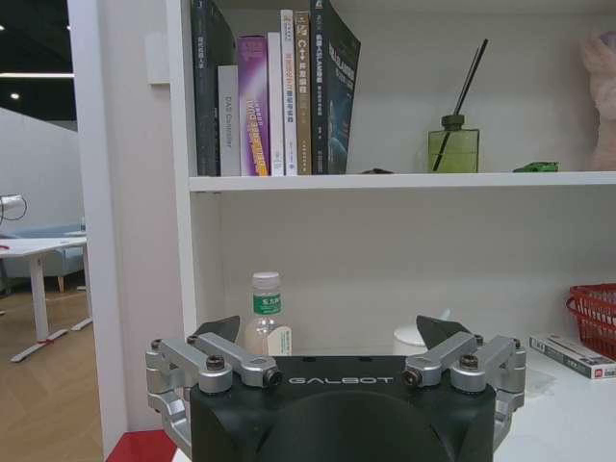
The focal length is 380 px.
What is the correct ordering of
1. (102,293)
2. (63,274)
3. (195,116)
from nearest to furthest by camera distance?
(195,116) < (102,293) < (63,274)

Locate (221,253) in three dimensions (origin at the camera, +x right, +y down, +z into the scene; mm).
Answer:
(-174, 34, 757)

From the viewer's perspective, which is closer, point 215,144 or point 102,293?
point 215,144

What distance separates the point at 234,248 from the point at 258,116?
0.294 m

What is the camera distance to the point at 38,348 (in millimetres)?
2687

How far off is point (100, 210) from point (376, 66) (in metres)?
0.603

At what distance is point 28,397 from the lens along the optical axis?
205.2 centimetres

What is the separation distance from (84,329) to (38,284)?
72.0 cm

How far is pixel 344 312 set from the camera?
2.582ft

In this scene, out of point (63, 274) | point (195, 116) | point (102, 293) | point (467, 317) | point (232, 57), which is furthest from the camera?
point (63, 274)

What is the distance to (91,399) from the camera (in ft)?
6.087

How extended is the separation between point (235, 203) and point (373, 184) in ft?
1.094

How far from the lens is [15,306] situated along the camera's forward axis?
376.4 cm

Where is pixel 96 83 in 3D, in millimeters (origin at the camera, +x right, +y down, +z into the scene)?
(-398, -289, 707)

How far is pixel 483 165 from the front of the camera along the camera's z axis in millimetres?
751

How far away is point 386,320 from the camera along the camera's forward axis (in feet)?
2.604

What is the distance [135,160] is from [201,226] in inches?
10.73

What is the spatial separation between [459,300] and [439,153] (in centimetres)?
31.4

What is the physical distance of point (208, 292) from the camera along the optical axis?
0.611 meters

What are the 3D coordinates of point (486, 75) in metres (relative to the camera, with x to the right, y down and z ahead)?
(0.354, -0.322, 0.750)

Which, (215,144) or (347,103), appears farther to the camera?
(347,103)

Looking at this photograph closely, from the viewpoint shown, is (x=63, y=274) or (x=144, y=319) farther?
(x=63, y=274)

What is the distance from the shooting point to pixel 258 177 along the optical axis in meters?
0.510
